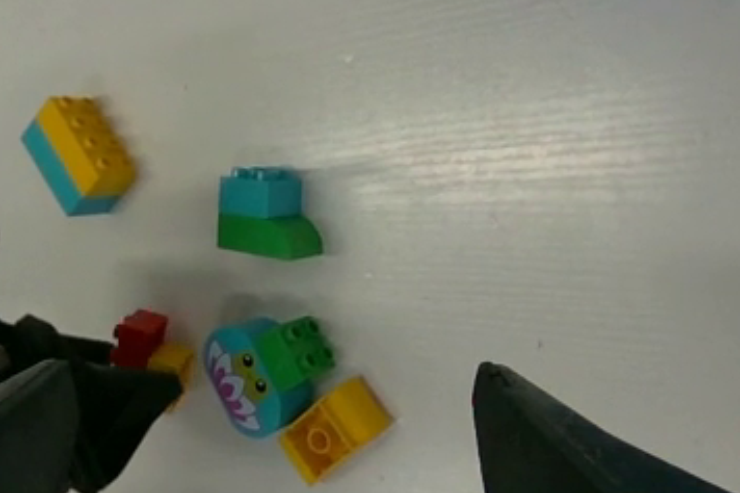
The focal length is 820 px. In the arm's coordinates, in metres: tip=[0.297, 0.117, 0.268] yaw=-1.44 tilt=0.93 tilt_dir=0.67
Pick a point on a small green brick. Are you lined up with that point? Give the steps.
Small green brick: at (296, 354)
Where the gripper would land if it went straight down: (620, 269)
Gap right in the image ≈ -0.152 m
Gap up in the image ≈ -0.051 m
Image right, in the arm's axes = (cos(yaw), sin(yaw)) = (cos(-1.44), sin(-1.44)) = (0.130, -0.991)
Image up, in the arm's axes = (-sin(yaw), cos(yaw)) = (0.991, 0.130)
Move = gap right · image right + gap up · image up = -0.152 · (0.130, -0.991) + (-0.051) · (0.991, 0.130) = (-0.070, 0.144) m
Target = tip + move = (0.297, 0.117) + (-0.070, 0.144) = (0.227, 0.261) m
Distance to move = √((-0.070)² + 0.144²) = 0.160 m
Lined up (within 0.02 m)? 0.160 ≥ 0.02, so no
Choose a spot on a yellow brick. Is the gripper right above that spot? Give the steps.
Yellow brick: at (102, 169)
Where the gripper would land if it went straight down: (620, 269)
Gap right in the image ≈ -0.286 m
Gap up in the image ≈ 0.045 m
Image right, in the arm's axes = (cos(yaw), sin(yaw)) = (cos(-1.44), sin(-1.44)) = (0.130, -0.991)
Image up, in the arm's axes = (-sin(yaw), cos(yaw)) = (0.991, 0.130)
Move = gap right · image right + gap up · image up = -0.286 · (0.130, -0.991) + 0.045 · (0.991, 0.130) = (0.007, 0.289) m
Target = tip + move = (0.297, 0.117) + (0.007, 0.289) = (0.304, 0.406) m
Distance to move = √(0.007² + 0.289²) = 0.289 m
Lined up (within 0.02 m)? 0.289 ≥ 0.02, so no
